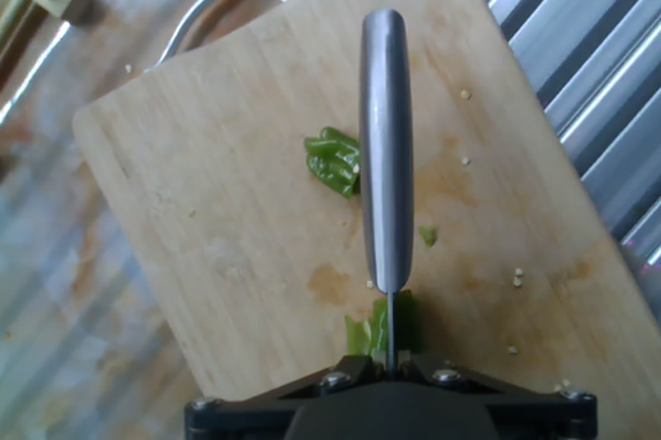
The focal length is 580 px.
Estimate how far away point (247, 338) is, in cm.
32.1
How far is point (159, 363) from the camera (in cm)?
34.4
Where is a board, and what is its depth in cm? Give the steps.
Pixel: (245, 236)
Edges: (196, 375), (575, 175)
Apparent span = sqrt((575 - 196)**2 + (375 - 175)**2) = 429 px
Real span ~ 23.3 cm
Distance from the camera = focal length * real span / apparent span = 580 * 23.3 / 429 = 31.5 cm
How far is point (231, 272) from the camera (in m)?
0.321
